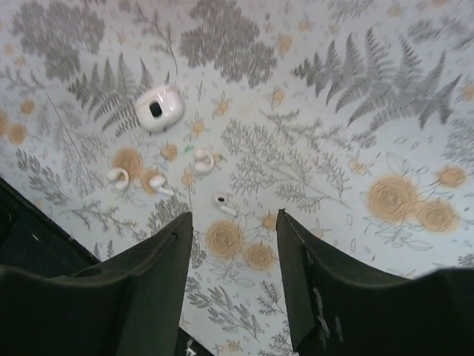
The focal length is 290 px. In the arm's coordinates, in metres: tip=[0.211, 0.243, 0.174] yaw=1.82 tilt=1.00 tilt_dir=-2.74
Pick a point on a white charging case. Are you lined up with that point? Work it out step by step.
White charging case: pixel (160, 107)
Where the gripper would land, going straight down: (273, 215)
Offset right in the image ~ -0.118 m
Offset up in the image ~ 0.118 m
Image right, in the arm's axes = (cos(yaw), sin(yaw)) = (cos(1.82), sin(1.82)) = (-0.247, 0.969)
Image up, in the arm's axes = (-sin(yaw), cos(yaw)) = (-0.969, -0.247)
Move = offset right * image right + offset up * image up = -0.118 * (-0.247, 0.969) + 0.118 * (-0.969, -0.247) = (-0.085, -0.143) m
New position = tip + move = (0.211, 0.243) + (-0.085, -0.143) = (0.126, 0.100) m
Distance to move = sqrt((-0.085)**2 + (-0.143)**2) = 0.166 m
Lined up (within 0.02 m)? 0.166 >= 0.02, so no
